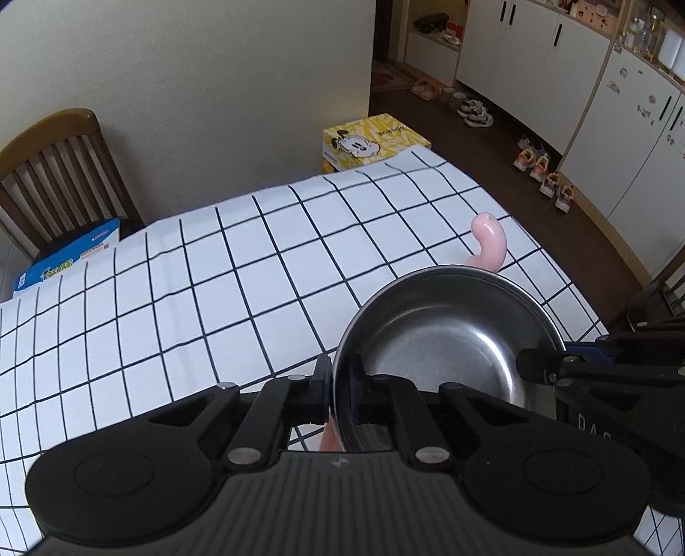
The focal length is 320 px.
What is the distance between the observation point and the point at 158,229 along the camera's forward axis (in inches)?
10.99

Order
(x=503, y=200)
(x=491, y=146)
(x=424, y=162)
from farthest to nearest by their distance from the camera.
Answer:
(x=491, y=146)
(x=503, y=200)
(x=424, y=162)

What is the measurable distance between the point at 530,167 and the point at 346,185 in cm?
177.1

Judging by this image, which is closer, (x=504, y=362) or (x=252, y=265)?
(x=504, y=362)

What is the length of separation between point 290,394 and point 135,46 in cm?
87.0

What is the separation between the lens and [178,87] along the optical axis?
649mm

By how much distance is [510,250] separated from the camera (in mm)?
274

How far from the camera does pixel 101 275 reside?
0.250 m

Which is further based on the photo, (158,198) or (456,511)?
(158,198)

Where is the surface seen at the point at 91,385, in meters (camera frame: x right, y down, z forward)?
(-0.201, 0.082, 0.194)

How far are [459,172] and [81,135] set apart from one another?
0.831m

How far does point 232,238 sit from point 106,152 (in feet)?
2.009

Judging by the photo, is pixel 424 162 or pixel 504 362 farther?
pixel 424 162

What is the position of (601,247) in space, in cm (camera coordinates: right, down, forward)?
(141.2, -20.3, 128.1)

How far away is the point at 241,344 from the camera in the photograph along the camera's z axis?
0.728 feet

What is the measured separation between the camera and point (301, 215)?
0.289m

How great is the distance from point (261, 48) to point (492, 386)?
905mm

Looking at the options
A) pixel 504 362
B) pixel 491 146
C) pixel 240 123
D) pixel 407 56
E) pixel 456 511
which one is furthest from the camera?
pixel 407 56

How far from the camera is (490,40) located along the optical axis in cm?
140.6

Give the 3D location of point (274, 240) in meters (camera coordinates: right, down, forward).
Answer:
(-0.055, -0.039, 0.273)

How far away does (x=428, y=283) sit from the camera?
16.8cm

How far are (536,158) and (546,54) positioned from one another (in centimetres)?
65.6

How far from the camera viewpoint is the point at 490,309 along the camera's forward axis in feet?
0.559
